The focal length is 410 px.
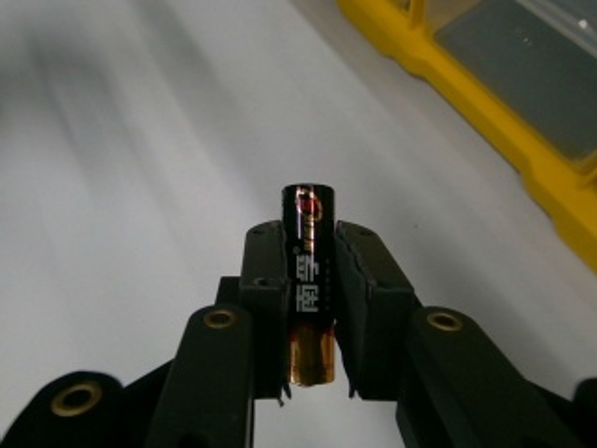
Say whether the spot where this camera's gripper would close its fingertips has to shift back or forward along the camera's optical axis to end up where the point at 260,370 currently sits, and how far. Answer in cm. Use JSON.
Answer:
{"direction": "back", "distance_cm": 3.6}

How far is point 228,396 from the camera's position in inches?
2.09

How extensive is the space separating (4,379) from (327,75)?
0.269m

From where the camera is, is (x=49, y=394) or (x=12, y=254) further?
(x=12, y=254)

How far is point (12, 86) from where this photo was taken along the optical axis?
306 millimetres

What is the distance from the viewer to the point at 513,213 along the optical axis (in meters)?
0.212

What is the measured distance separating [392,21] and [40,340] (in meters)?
0.277

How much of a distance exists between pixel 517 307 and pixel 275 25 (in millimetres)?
230

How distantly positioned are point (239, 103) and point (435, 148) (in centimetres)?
12.5

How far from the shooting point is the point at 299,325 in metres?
0.096

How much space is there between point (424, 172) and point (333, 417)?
0.135 metres

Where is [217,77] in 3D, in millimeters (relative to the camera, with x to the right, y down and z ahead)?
(-56, -101, 275)

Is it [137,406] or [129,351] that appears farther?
[129,351]

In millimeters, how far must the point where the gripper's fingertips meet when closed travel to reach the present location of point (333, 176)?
129

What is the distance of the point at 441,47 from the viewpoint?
0.219 meters

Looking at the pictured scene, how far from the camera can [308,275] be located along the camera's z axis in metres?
0.099

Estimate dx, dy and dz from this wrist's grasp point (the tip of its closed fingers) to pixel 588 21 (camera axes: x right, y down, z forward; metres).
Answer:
(0.089, -0.071, 0.019)

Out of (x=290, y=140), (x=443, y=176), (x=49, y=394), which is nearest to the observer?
(x=49, y=394)

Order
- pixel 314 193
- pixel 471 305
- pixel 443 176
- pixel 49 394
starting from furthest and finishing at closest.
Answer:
pixel 443 176
pixel 471 305
pixel 314 193
pixel 49 394

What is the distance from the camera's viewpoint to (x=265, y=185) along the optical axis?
0.240 m

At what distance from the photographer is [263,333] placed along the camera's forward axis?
7.6 centimetres

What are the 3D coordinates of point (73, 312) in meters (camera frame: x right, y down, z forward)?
(-0.135, 0.053, 0.232)

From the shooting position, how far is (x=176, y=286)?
22.8 centimetres

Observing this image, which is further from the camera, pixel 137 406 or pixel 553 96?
pixel 553 96

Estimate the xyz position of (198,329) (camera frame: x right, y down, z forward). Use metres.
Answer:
(-0.017, 0.018, 0.066)

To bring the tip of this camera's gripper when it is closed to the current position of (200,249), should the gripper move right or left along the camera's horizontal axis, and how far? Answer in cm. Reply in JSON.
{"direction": "left", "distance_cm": 5.8}
